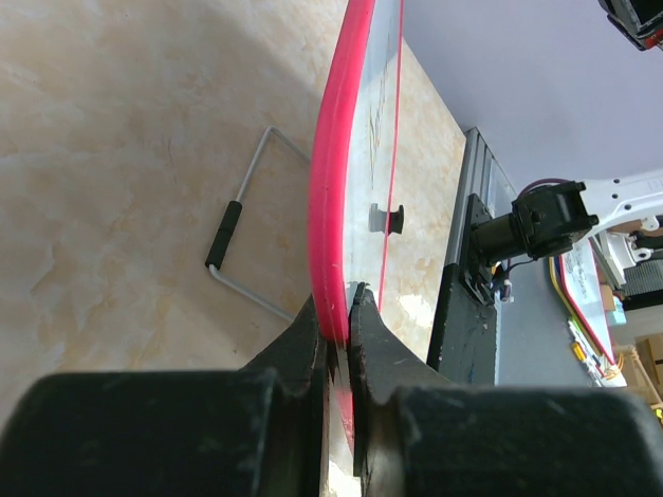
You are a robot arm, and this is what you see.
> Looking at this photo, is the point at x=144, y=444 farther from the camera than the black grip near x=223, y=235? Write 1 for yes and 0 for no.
0
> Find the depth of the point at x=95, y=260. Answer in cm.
21 centimeters.
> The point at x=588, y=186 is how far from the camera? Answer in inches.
20 inches.
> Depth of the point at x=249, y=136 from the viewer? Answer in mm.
323 millimeters.
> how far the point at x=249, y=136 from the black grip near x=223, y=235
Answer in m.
0.09 meters.
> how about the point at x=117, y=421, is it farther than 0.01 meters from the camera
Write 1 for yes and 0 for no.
1
